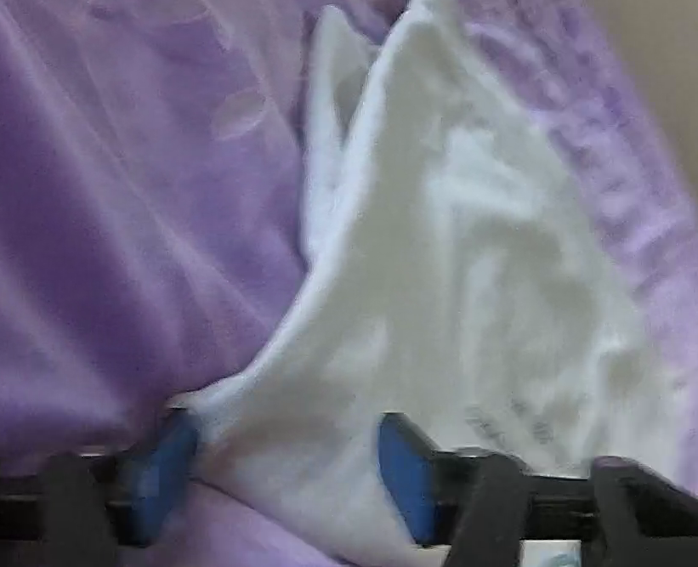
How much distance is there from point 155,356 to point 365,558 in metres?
0.09

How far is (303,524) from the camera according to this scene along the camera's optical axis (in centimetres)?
16.3

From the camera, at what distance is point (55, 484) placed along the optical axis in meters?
0.08

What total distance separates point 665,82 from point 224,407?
81.95 inches

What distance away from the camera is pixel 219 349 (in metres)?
0.17

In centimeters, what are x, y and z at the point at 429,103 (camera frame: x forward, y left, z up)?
(32.6, -4.4, 9.5)

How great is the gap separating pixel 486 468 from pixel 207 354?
0.09 meters

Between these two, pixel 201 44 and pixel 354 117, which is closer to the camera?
pixel 201 44

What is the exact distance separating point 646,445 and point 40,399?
54.3cm

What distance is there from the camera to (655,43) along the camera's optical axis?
1.72 meters

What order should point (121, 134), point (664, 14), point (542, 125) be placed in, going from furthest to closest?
point (664, 14)
point (542, 125)
point (121, 134)

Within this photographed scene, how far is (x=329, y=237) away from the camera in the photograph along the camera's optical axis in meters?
0.21

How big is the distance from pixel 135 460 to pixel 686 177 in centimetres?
233.0

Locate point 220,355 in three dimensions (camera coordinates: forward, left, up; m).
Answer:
(0.165, 0.034, -0.019)

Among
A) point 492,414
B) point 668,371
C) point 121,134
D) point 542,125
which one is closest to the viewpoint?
point 121,134

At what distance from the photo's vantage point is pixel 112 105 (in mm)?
150

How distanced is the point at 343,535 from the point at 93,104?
0.14 metres

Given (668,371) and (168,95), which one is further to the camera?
(668,371)

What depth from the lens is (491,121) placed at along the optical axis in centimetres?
38.4

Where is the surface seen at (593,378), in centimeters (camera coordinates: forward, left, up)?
(44.6, -18.3, -7.1)

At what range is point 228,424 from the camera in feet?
0.50

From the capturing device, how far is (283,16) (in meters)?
0.24

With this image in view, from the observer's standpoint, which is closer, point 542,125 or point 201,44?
point 201,44
